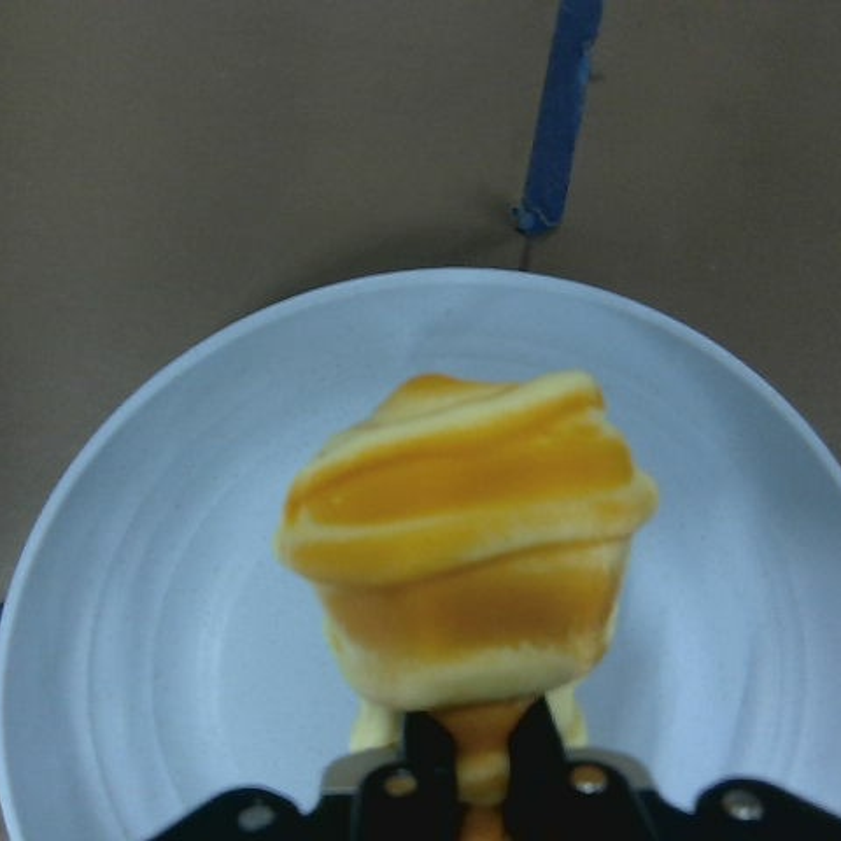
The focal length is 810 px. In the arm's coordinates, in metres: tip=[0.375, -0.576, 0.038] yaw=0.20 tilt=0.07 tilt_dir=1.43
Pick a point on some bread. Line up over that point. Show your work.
Bread: pixel (468, 526)
Spot straight below the gripper: (470, 713)
Gap right in the image ≈ -0.003 m
Gap up in the image ≈ 0.045 m
Image right, in the arm's axes = (cos(yaw), sin(yaw)) = (cos(0.20), sin(0.20)) = (0.980, 0.199)
Image up, in the arm's axes = (-sin(yaw), cos(yaw)) = (-0.199, 0.980)
Move = gap right × image right + gap up × image up = -0.003 × (0.980, 0.199) + 0.045 × (-0.199, 0.980) = (-0.012, 0.044) m
Goal = tip + move = (0.375, -0.576) + (-0.012, 0.044) = (0.363, -0.532) m
Distance to move = √((-0.012)² + 0.044²) = 0.046 m
Lined up already (within 0.02 m)? 0.046 ≥ 0.02, so no
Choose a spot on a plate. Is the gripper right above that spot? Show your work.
Plate: pixel (144, 579)
Spot straight below the gripper: (470, 713)
Gap right in the image ≈ -0.073 m
Gap up in the image ≈ 0.021 m
Image right, in the arm's axes = (cos(yaw), sin(yaw)) = (cos(0.20), sin(0.20)) = (0.980, 0.199)
Image up, in the arm's axes = (-sin(yaw), cos(yaw)) = (-0.199, 0.980)
Move = gap right × image right + gap up × image up = -0.073 × (0.980, 0.199) + 0.021 × (-0.199, 0.980) = (-0.076, 0.006) m
Goal = tip + move = (0.375, -0.576) + (-0.076, 0.006) = (0.299, -0.570) m
Distance to move = √((-0.076)² + 0.006²) = 0.076 m
Lined up (within 0.02 m)? 0.076 ≥ 0.02, so no
